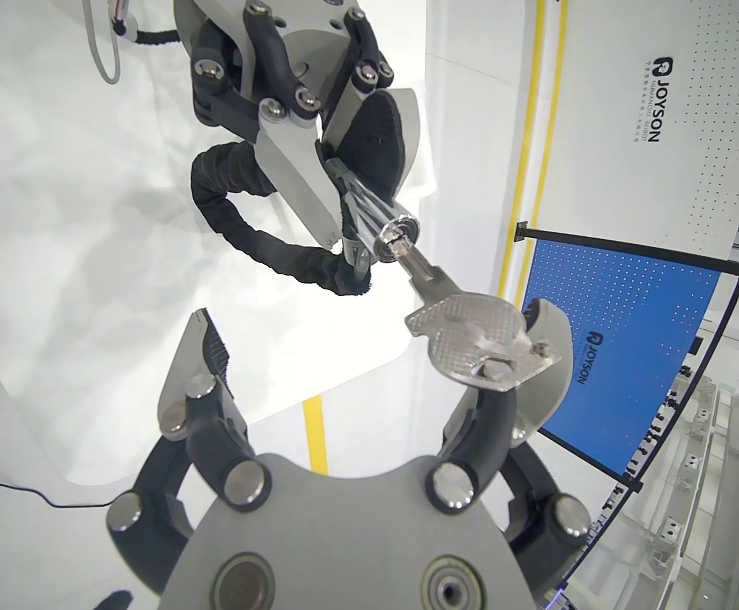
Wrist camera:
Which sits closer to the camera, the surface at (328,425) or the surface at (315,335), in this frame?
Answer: the surface at (315,335)
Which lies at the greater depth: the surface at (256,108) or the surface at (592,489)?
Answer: the surface at (592,489)
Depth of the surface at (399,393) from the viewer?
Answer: 1.777 meters
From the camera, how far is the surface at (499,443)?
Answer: 0.068 meters
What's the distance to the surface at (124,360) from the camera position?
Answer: 0.324 meters
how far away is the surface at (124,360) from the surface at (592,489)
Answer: 3.055 meters
